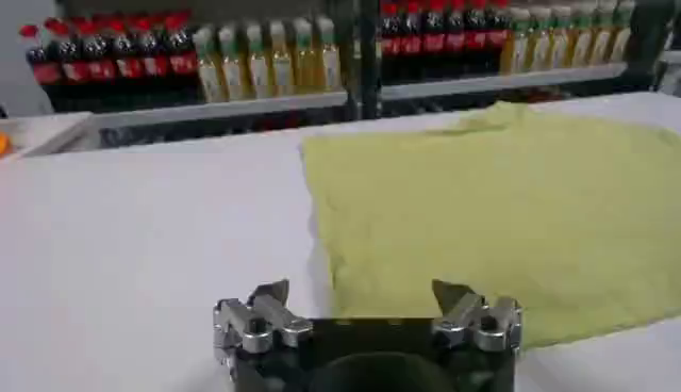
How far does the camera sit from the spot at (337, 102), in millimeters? It's roughly 1109 mm from the lens.
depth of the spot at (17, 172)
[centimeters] 51.3 cm, roughly.
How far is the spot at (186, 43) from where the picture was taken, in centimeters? It's 99.5 cm away.
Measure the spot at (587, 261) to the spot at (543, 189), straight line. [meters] ~0.127 m
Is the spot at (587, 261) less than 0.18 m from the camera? Nope.
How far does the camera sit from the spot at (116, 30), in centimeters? Somewhere near 96.8 cm.
